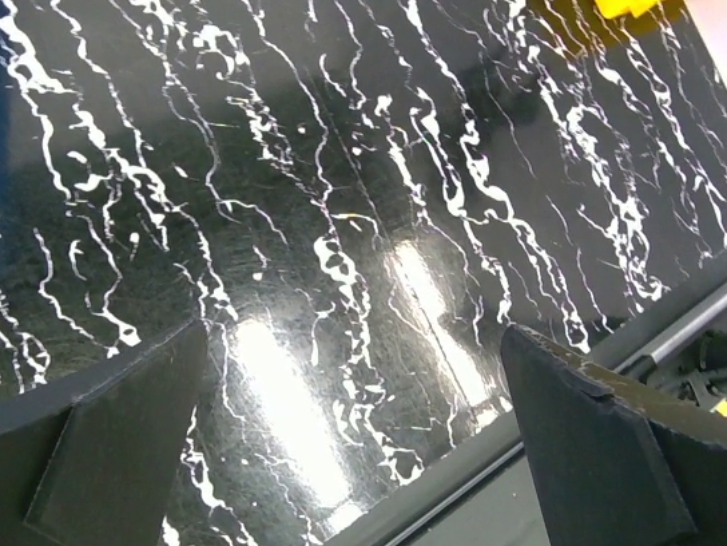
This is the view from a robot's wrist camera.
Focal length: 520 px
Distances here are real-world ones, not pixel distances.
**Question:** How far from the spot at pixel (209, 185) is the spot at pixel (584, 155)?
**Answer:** 0.376 m

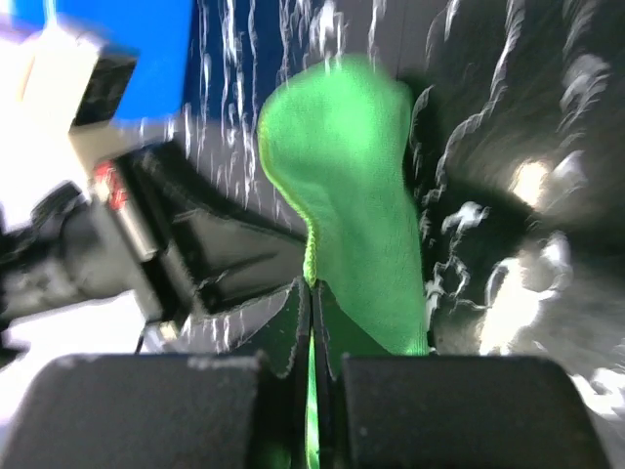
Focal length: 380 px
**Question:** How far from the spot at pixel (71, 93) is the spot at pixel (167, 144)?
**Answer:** 0.050 m

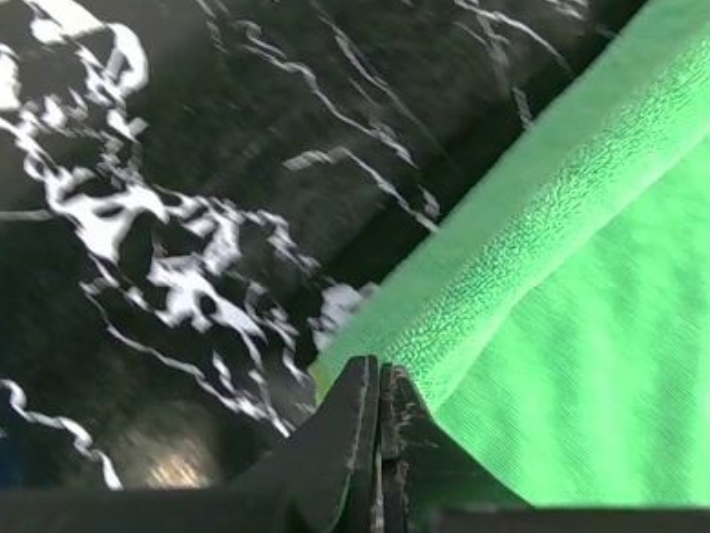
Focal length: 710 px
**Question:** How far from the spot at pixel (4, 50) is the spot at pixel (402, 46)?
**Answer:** 0.128 m

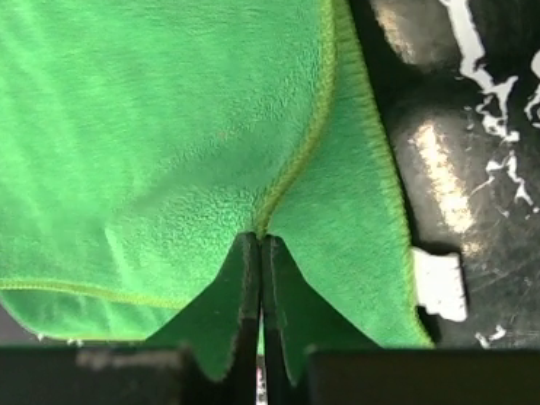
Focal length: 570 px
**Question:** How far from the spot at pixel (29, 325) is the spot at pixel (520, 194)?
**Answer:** 0.301 m

